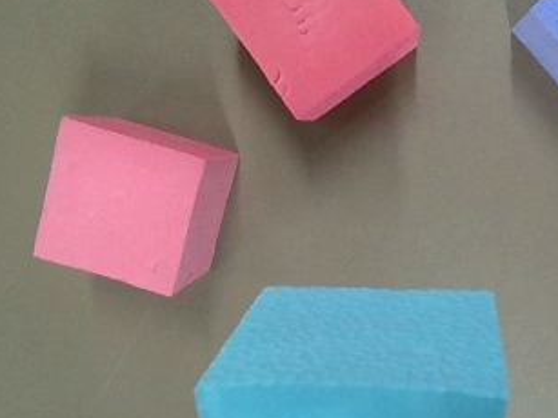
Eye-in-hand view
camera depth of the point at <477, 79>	0.32 m
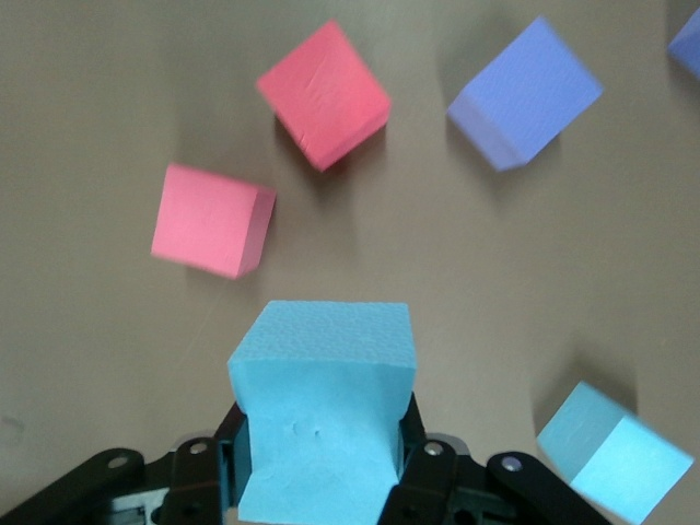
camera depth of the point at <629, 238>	0.32 m
